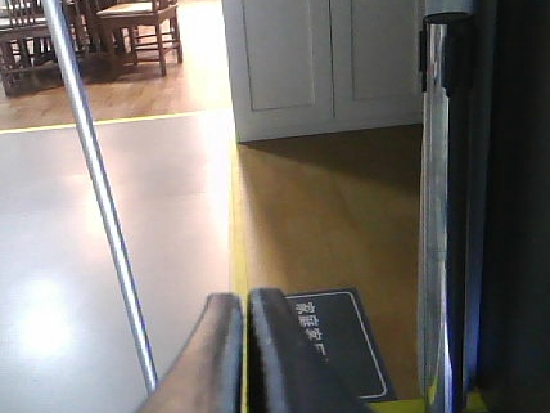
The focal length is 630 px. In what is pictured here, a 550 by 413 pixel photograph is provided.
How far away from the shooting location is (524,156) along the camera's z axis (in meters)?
1.04

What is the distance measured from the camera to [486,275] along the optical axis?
126.0 cm

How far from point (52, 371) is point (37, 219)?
42.42 inches

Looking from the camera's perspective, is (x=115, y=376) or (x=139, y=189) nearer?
(x=115, y=376)

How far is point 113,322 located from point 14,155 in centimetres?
193.1

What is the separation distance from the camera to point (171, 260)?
7.172 ft

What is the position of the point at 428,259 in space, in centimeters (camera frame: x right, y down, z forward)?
(24.0, 8.2, 102.3)

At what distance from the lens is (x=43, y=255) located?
7.567 feet

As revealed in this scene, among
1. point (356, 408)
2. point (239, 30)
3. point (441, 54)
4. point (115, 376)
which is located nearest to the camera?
point (356, 408)

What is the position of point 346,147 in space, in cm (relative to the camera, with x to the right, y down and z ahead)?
(33.1, -27.7, 297.9)

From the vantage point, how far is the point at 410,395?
4.913ft

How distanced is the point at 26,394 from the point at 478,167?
1.21 metres

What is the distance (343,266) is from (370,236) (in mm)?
216

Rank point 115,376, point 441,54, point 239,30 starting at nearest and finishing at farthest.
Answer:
point 441,54
point 115,376
point 239,30

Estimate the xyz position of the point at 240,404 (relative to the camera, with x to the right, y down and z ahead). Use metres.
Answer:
(-0.005, 0.031, 0.100)

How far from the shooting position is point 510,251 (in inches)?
44.94

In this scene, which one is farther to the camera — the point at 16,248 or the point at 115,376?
the point at 16,248

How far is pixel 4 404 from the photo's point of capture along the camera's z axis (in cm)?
157.2

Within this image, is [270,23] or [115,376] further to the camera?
[270,23]

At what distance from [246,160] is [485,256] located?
1.84 m

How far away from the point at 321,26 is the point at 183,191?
1.05 metres

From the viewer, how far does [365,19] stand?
302.9 cm

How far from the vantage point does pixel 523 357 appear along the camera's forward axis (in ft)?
3.79
